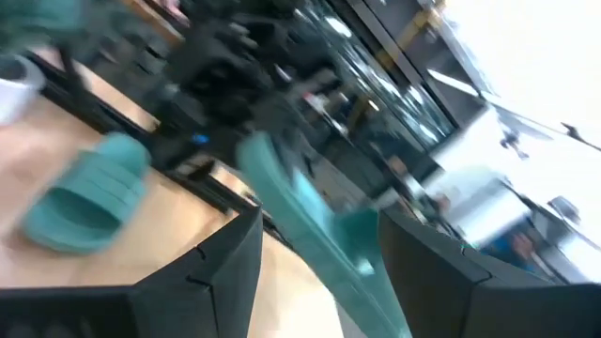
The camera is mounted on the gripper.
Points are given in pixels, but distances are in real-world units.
Going straight from pixel x=421, y=23 to pixel x=138, y=234 covers 13.3 ft.
Going straight from pixel x=50, y=23 to pixel x=420, y=163 covers 14.8 ft.
Going straight from pixel x=465, y=143 to pixel x=512, y=155 covers 2.0 ft.
Of pixel x=50, y=23 and pixel x=420, y=163, the more distant from the viewpoint is pixel x=420, y=163.
Pixel x=465, y=143 lies at roughly 14.0 ft from the camera.
